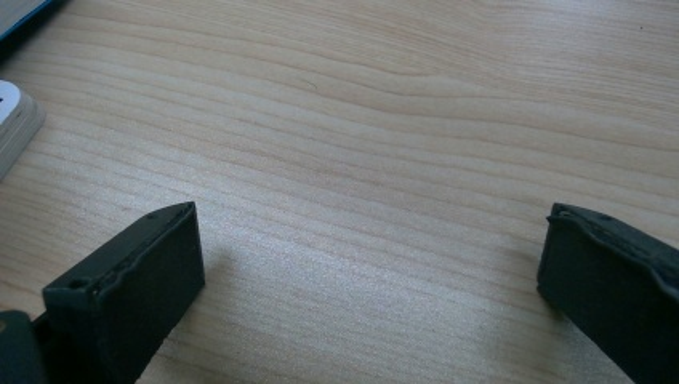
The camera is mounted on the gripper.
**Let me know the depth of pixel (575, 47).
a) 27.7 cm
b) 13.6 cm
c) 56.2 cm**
b)

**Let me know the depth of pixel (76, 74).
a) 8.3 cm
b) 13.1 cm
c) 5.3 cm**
b)

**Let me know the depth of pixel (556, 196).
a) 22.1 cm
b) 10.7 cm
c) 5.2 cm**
b)

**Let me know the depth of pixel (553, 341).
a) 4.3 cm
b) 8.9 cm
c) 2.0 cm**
b)

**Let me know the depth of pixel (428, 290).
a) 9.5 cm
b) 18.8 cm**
a)

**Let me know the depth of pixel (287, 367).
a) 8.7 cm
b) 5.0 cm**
a)

